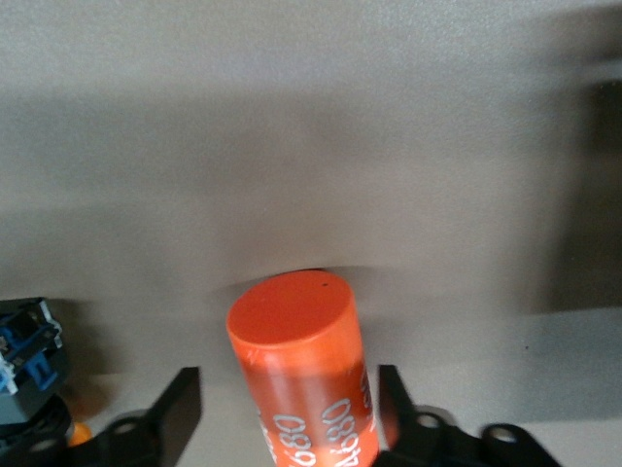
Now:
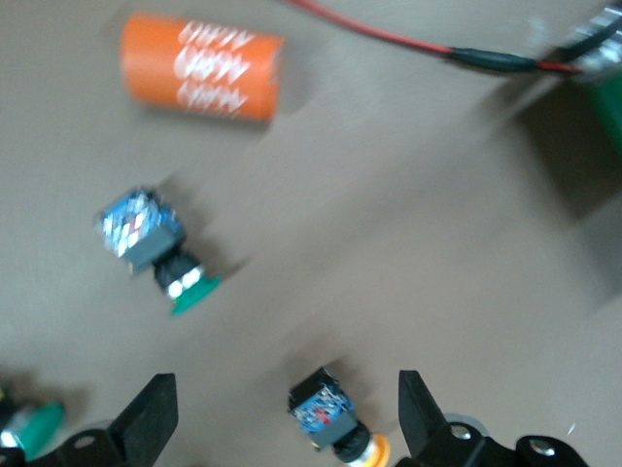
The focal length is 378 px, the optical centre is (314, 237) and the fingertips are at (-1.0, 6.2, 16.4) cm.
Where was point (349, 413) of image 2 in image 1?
[17, 400]
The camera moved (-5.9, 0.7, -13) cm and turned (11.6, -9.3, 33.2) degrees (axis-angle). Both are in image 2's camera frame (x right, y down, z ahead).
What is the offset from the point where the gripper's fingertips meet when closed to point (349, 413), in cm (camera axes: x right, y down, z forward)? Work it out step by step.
Match in image 1: (17, 400)
Lens distortion: small
Without the rotation = (17, 400) rotated by (-11.6, 9.3, -33.2) degrees = (228, 612)
Disparity in y = 612 - 413 = 199 px
Pixels from centre = 612 - 237 = 375 px
Depth = (focal length * move down - pixels from centre * move ahead) / disparity = (378 * 0.7 - 375 * (-13)) / 199 = (264.6 - (-4875)) / 199 = 5139.6 / 199 = 25.8 cm
Right of the camera = (x - centre x) * depth / focal length = (349 - 314) * 25.8 / 378 = 2.4 cm
Down from the camera = (y - centre y) * depth / focal length = (413 - 237) * 25.8 / 378 = 12.0 cm
From the fingertips = (right, down, depth) - fingertips = (2.4, 12.0, 25.8) - (-1.0, 6.2, 16.4) = (3.4, 5.8, 9.4) cm
If I closed now, would that point be between the fingertips? no
